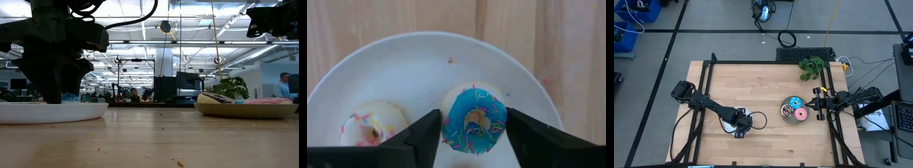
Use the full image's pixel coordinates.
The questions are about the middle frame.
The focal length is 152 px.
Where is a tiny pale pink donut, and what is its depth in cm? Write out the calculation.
Pixel: (372, 127)
Edges: (344, 123), (407, 123)
Span in the image = 407 - 344 = 63 px
Real span ≈ 4.4 cm
Depth = focal length × real span / span in the image = 152 × 4.4 / 63 = 10.6 cm
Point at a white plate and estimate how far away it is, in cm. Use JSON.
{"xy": [400, 70], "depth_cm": 11.2}
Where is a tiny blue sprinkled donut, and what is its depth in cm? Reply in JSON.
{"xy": [473, 118], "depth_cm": 9.3}
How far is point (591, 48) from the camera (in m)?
0.120
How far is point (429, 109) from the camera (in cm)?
11.7
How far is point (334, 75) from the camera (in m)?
0.106
